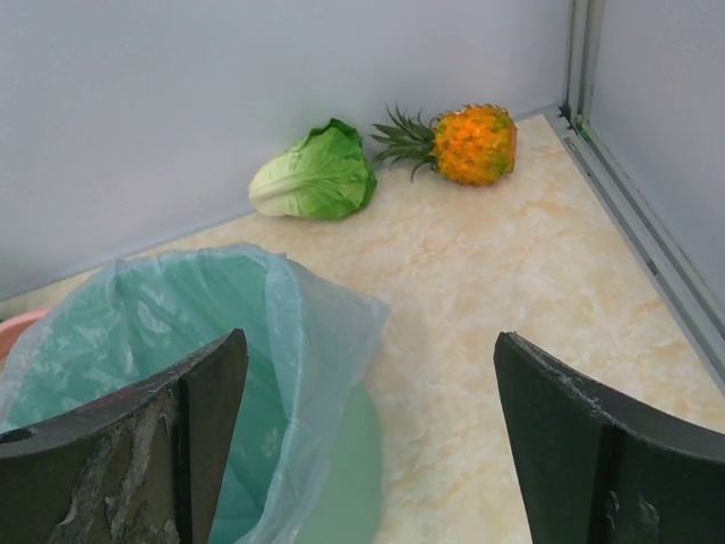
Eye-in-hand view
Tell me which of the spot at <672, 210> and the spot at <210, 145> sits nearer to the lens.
spot at <672, 210>
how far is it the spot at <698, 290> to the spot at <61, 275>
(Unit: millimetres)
922
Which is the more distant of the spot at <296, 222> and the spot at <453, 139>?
spot at <296, 222>
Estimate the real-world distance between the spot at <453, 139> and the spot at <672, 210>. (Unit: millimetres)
283
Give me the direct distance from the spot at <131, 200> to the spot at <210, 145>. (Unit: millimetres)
153
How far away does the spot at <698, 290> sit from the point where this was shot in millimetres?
544
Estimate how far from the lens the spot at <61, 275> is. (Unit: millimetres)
818
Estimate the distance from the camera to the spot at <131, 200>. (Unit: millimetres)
728
